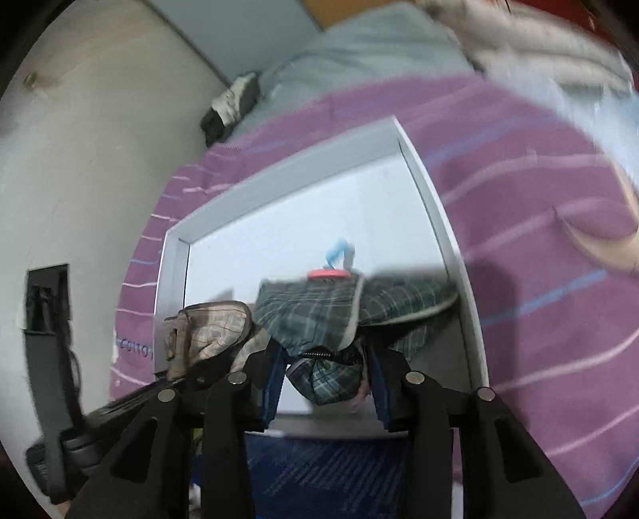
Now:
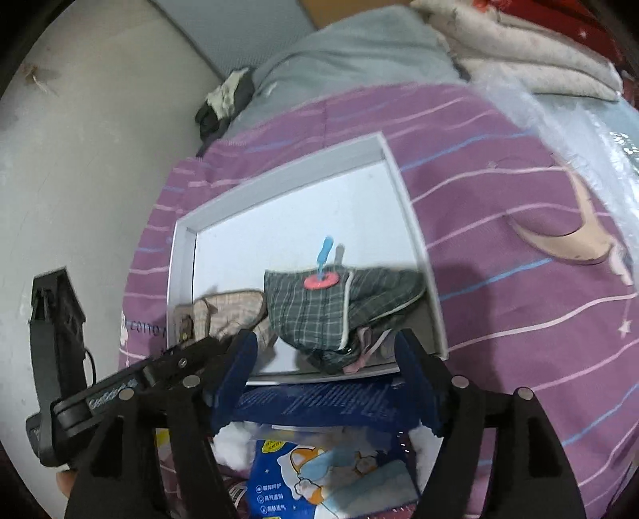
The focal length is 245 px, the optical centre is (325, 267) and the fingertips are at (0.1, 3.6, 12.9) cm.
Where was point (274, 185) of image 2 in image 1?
[274, 185]
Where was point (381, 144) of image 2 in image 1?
[397, 133]
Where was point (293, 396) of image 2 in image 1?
[282, 462]
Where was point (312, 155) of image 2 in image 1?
[317, 149]
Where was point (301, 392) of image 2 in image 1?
[293, 455]
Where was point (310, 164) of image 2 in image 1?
[315, 160]
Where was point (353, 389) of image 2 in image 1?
[361, 460]
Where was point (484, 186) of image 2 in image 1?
[524, 178]
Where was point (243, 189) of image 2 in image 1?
[239, 190]
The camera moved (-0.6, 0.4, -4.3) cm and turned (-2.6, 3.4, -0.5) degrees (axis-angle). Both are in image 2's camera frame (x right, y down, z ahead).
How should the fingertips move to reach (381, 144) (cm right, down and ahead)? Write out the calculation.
Same point in image 1: (397, 133)
Lens distortion: too large to triangulate
Depth ≈ 19.2 cm
Right of the camera ≈ 4.9 cm
Down from the camera ≈ -10.8 cm
Offset = (right, down, depth) - fingertips = (4.9, -10.8, 19.2) - (0.1, 3.6, 12.9) = (4.8, -14.4, 6.3) cm
Would the fingertips close on that exact spot? no
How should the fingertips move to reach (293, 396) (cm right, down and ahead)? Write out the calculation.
Same point in image 1: (282, 462)
Lens distortion: too large to triangulate
Depth ≈ 13.2 cm
Right of the camera ≈ -1.9 cm
Down from the camera ≈ 7.7 cm
Offset = (right, down, depth) - fingertips = (-1.9, 7.7, 13.2) - (0.1, 3.6, 12.9) = (-2.0, 4.1, 0.3) cm
Would the fingertips close on that exact spot? no
